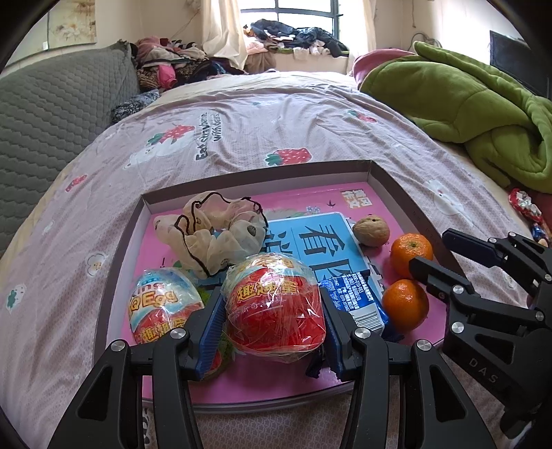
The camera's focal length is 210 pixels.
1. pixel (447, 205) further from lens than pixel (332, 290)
yes
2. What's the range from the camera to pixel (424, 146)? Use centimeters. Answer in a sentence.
Pixel (424, 146) is at a depth of 33.8 cm.
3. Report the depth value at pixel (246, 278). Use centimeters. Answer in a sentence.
Measured from the camera, pixel (246, 278) is 10.1 cm away.
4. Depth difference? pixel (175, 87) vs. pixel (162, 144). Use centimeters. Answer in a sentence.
The front-to-back separation from pixel (162, 144) back to pixel (175, 87) is 83.6 cm.
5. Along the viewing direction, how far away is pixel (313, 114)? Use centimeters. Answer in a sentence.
In this image, the depth of pixel (313, 114) is roughly 43.2 cm.
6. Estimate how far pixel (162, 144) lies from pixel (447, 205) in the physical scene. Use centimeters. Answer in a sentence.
In the real scene, pixel (447, 205) and pixel (162, 144) are separated by 52.8 cm, point to point.
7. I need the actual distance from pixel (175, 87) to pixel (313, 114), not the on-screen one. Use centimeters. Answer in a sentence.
A string stretched from pixel (175, 87) to pixel (313, 114) would measure 144.1 cm.
